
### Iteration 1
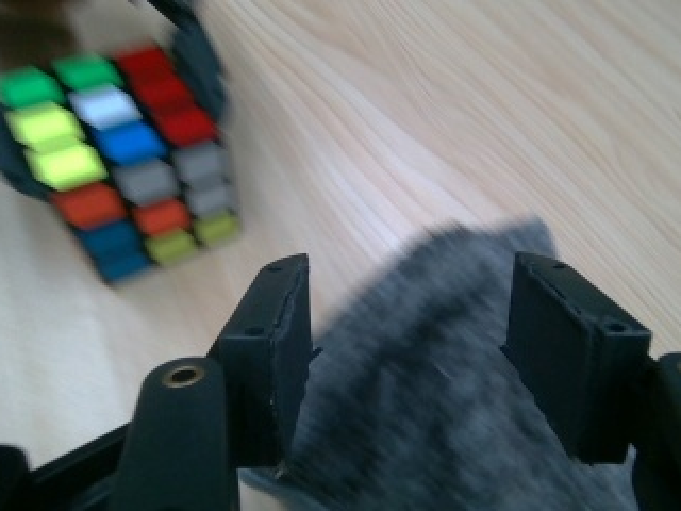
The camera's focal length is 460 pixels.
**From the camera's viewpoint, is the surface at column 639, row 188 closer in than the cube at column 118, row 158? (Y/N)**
N

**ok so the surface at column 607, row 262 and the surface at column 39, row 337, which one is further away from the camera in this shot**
surface at column 607, row 262

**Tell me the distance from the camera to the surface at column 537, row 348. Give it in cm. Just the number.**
8.6


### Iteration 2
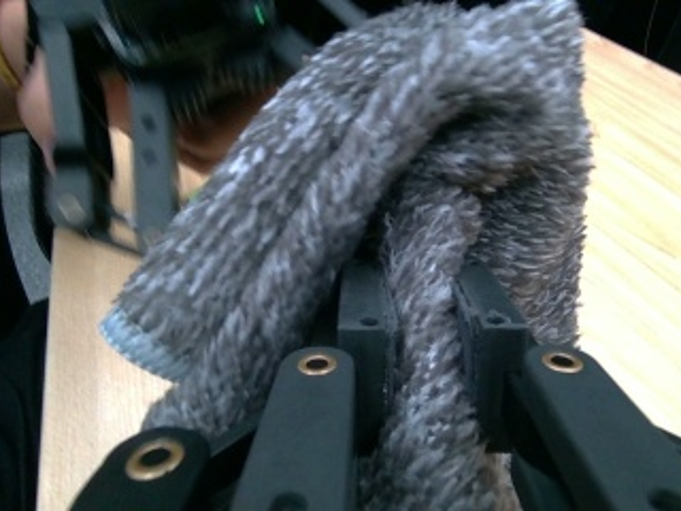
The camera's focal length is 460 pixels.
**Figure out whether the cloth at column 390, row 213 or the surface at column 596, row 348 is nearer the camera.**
cloth at column 390, row 213

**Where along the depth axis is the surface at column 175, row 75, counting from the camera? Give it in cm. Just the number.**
13.5

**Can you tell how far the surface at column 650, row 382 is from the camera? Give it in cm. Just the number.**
21.6

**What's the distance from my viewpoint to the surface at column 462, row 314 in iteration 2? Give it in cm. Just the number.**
7.7

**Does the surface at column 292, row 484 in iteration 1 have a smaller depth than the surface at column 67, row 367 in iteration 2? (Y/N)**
Y

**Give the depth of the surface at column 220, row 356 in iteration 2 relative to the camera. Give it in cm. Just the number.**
7.7

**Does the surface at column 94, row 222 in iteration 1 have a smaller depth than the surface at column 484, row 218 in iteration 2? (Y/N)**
N

